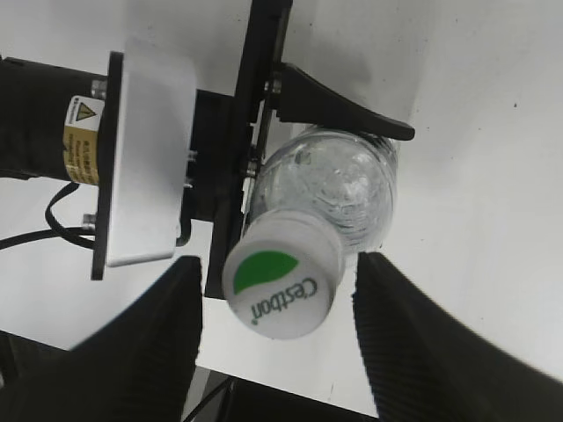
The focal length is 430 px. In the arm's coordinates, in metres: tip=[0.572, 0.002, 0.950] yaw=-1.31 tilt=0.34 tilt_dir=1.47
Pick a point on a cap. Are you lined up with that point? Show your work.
Cap: pixel (279, 287)
Spot straight below the gripper: (280, 284)
Error right in the image ≈ 0.000 m
Error up in the image ≈ -0.001 m
Image right, in the arm's axes = (cos(yaw), sin(yaw)) = (cos(-1.31), sin(-1.31)) = (0.258, -0.966)
Image up, in the arm's axes = (-sin(yaw), cos(yaw)) = (0.966, 0.258)
Move = error right × image right + error up × image up = 0.000 × (0.258, -0.966) + (-0.001) × (0.966, 0.258) = (-0.001, 0.000) m
New position = tip + move = (0.572, 0.002) + (-0.001, 0.000) = (0.571, 0.002) m
Distance to move = √((-0.001)² + 0.000²) = 0.001 m
Lined up (within 0.02 m)? 0.001 < 0.02, so yes
